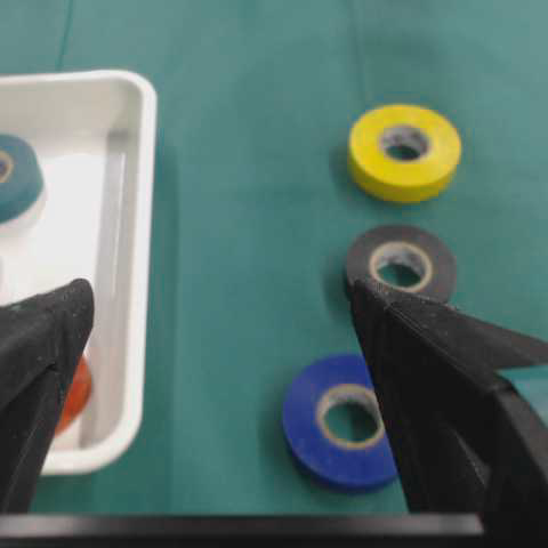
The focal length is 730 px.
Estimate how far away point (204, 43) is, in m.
0.59
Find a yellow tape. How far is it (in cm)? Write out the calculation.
Pixel: (405, 147)
Endpoints: (350, 150), (459, 157)
Size in pixels = √((459 − 350)² + (157 − 150)²) = 109 px
Real size ≈ 7.2 cm
Depth = focal length × real size / size in pixels = 730 × 7.2 / 109 = 48.2 cm
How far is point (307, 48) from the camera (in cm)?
57.6
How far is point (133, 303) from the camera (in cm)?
40.8
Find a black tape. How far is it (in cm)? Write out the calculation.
Pixel: (393, 244)
Endpoints: (346, 257), (454, 265)
Size in pixels = √((454 − 346)² + (265 − 257)²) = 108 px
Real size ≈ 6.4 cm
Depth = focal length × real size / size in pixels = 730 × 6.4 / 108 = 43.3 cm
